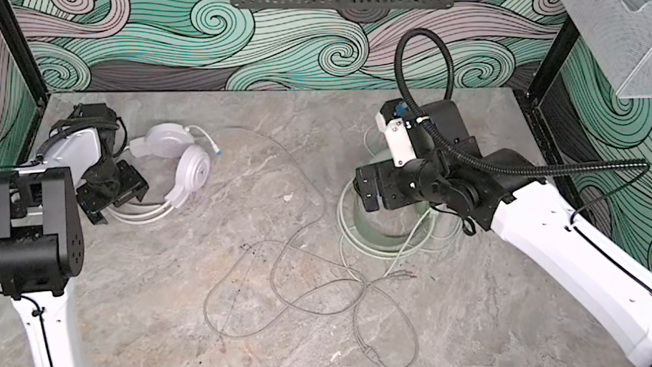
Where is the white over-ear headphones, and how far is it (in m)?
(168, 140), 1.069 m
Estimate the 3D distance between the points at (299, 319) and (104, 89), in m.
0.736
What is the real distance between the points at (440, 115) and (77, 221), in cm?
44.4
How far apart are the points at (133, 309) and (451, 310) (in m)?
0.553
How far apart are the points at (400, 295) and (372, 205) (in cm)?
26.8
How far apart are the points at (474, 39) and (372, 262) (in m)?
0.578
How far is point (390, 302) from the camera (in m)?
0.914
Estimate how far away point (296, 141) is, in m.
1.154
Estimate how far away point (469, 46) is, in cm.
119.7
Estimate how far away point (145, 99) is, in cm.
124.1
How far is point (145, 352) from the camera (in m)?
0.856
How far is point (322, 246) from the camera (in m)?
0.988
